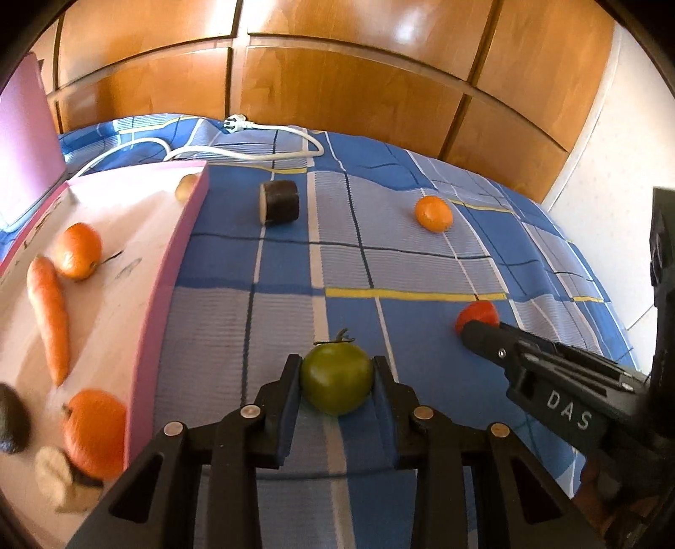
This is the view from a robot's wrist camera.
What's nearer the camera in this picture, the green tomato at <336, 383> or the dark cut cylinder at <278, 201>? the green tomato
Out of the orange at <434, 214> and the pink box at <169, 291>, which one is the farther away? the orange
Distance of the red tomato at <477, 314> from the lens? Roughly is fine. 0.15 metres
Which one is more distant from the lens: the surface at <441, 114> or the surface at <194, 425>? the surface at <441, 114>
